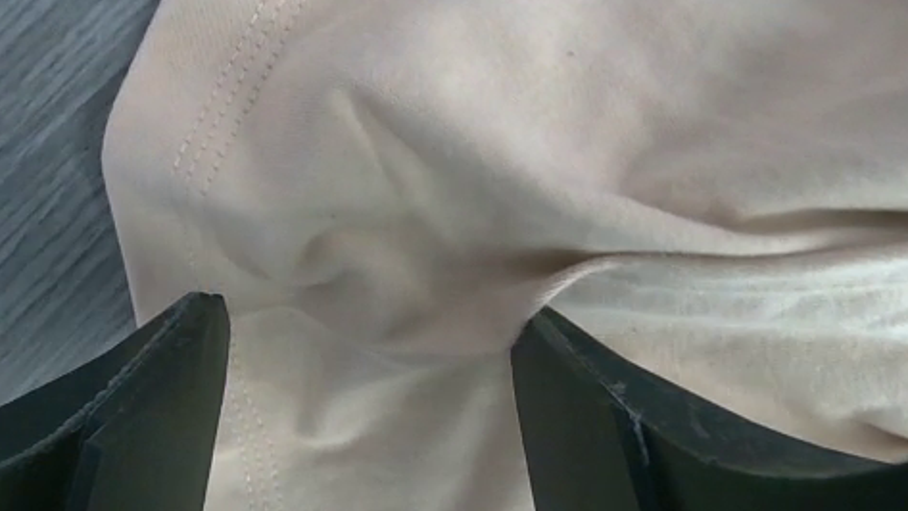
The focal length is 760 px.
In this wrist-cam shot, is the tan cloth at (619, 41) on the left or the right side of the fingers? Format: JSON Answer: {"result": "right"}
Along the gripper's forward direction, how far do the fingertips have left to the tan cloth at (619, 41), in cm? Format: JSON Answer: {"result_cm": 4.3}
